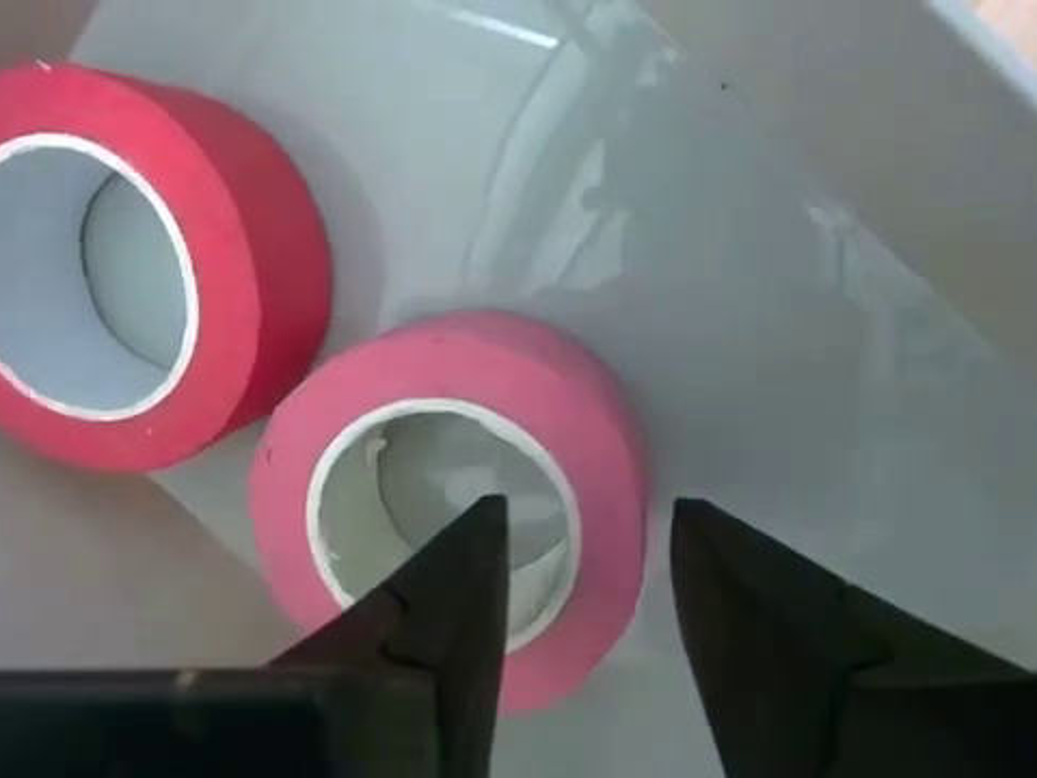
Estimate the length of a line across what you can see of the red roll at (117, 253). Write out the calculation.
Real size ≈ 6.0 cm
Edge pixels: (71, 464), (154, 86)
Apparent size = √((154 - 71)² + (464 - 86)²) = 387 px
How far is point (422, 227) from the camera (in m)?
0.117
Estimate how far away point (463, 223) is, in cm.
11.6
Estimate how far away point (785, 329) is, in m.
0.110
